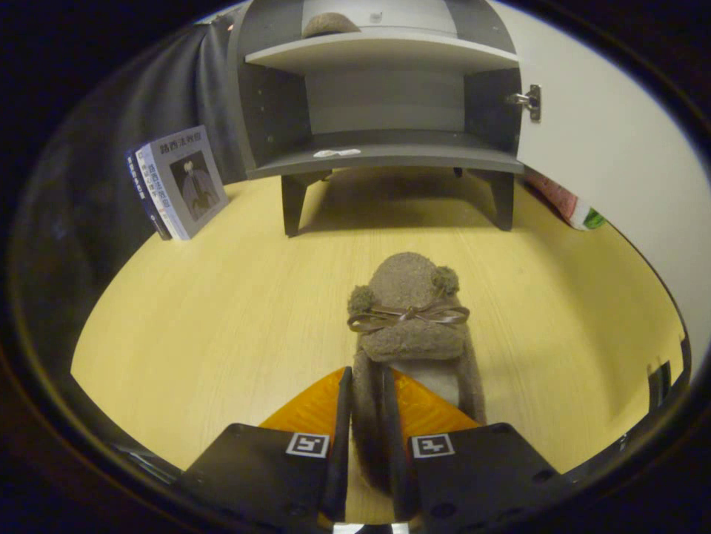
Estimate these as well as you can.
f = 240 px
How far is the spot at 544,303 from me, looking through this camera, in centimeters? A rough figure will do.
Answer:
About 21 centimeters.
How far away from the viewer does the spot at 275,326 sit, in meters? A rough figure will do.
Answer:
0.24 meters, roughly.
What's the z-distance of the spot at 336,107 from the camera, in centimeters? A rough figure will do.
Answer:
The spot at 336,107 sits about 42 centimeters away.
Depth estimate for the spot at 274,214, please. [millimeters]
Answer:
Depth: 415 millimeters.
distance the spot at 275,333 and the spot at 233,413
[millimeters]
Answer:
That's roughly 109 millimeters.
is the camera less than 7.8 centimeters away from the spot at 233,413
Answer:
No.
